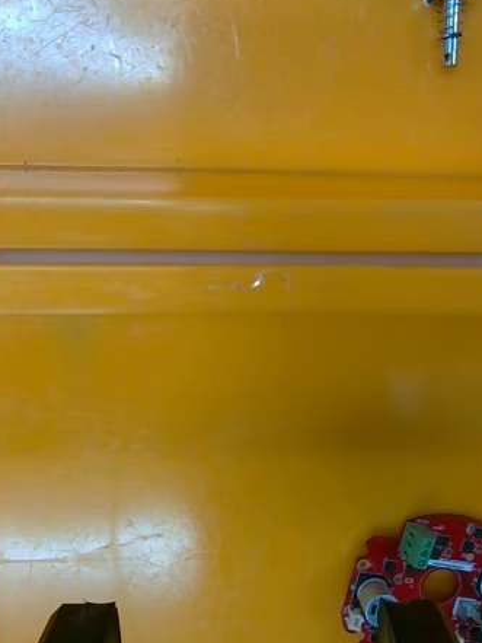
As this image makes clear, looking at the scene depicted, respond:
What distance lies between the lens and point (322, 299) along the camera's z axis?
170 millimetres

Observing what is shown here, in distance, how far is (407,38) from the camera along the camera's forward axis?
21.1cm

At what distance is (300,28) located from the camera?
0.209 m

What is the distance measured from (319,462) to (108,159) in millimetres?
156

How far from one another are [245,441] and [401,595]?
0.112 meters

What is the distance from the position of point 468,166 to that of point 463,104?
2.3 centimetres

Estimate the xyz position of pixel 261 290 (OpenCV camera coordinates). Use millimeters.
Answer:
(6, -9, 168)

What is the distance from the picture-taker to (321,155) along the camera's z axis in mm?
221

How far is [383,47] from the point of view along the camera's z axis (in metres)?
0.212

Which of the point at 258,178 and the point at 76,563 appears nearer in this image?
the point at 258,178

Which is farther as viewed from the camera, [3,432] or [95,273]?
[3,432]

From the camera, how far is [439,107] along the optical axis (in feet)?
0.716

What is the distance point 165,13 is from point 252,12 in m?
0.031

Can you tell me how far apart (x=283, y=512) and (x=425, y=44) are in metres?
0.203

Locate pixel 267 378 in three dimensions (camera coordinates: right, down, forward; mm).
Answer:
(11, 24, 244)

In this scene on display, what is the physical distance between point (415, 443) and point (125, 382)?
0.435 ft

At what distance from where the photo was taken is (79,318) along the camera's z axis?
233mm

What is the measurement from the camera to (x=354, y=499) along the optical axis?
0.263 meters

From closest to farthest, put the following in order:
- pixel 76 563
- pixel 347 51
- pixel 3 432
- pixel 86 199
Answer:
1. pixel 86 199
2. pixel 347 51
3. pixel 3 432
4. pixel 76 563

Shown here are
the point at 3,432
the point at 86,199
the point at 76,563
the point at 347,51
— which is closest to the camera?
the point at 86,199

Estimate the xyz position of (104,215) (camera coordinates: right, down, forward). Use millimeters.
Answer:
(-38, -29, 161)

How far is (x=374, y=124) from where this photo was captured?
0.219 metres

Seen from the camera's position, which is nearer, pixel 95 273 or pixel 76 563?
pixel 95 273
